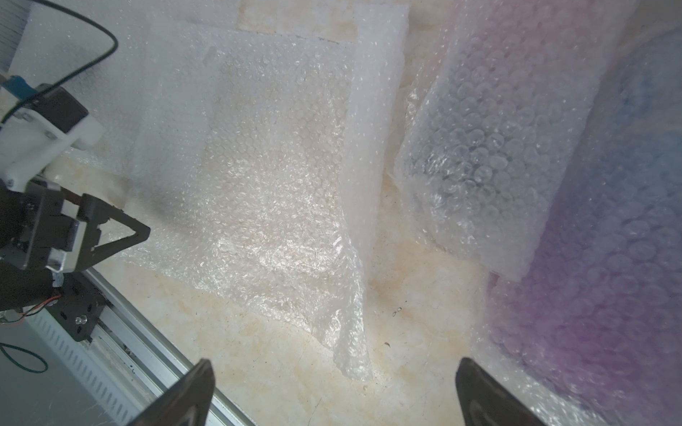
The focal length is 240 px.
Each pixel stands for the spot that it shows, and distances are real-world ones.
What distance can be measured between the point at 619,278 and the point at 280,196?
0.885 ft

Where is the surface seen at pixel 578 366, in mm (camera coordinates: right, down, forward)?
(132, 79, 134)

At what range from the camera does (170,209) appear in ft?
1.036

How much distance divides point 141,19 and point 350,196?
38.0cm

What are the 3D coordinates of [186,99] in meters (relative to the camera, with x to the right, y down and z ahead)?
(-0.202, -0.139, 0.318)

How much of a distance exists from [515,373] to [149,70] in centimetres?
50.2

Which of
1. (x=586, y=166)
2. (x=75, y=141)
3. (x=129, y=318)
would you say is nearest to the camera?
(x=586, y=166)

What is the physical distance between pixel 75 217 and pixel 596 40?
397 mm

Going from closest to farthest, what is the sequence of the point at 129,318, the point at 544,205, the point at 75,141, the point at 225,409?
the point at 544,205 < the point at 75,141 < the point at 225,409 < the point at 129,318

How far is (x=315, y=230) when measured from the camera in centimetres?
27.0

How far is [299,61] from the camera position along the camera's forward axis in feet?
0.934

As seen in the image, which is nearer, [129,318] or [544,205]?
[544,205]

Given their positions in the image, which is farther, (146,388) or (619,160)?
(146,388)

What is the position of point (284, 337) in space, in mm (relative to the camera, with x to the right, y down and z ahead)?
(-65, 133, 272)

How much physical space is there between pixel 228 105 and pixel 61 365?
1.403 feet

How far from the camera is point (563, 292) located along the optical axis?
0.478 feet

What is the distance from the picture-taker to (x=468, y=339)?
0.232 metres

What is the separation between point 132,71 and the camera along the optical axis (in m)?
0.340

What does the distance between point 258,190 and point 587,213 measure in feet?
0.933

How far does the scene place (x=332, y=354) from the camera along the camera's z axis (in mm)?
260

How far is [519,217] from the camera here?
0.460ft

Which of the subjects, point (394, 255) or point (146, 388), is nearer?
point (394, 255)

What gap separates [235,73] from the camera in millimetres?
304
